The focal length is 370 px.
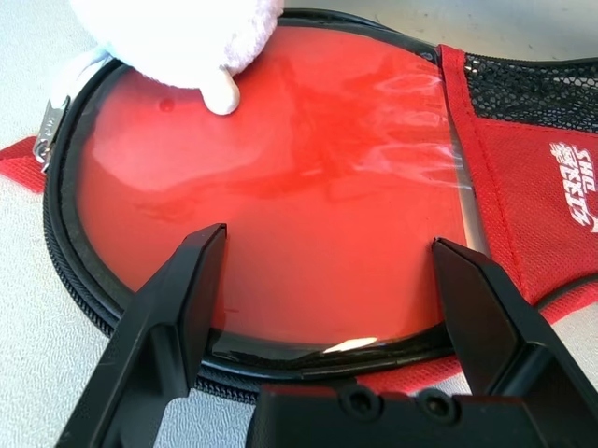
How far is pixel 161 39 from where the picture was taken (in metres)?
0.141

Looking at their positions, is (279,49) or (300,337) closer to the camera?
(300,337)

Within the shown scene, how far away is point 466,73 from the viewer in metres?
0.176

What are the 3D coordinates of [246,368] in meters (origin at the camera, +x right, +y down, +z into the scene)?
(-0.015, 0.040, 0.104)

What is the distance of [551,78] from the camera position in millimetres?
178

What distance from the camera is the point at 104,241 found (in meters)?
0.120

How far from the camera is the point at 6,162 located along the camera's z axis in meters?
0.140

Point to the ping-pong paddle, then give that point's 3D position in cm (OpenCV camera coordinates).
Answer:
(279, 188), at (-0.7, -1.4, 13.4)

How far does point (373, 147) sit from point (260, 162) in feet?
0.149

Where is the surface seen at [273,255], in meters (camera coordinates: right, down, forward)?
(-0.009, 0.010, 0.123)

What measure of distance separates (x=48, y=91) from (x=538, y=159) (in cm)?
21.2

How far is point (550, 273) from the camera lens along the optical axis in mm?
130

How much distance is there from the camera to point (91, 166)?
135 millimetres

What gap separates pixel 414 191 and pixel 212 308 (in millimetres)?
88

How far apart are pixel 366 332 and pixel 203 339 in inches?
1.91

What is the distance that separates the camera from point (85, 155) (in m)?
0.136

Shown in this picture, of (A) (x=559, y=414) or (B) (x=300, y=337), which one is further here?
(B) (x=300, y=337)
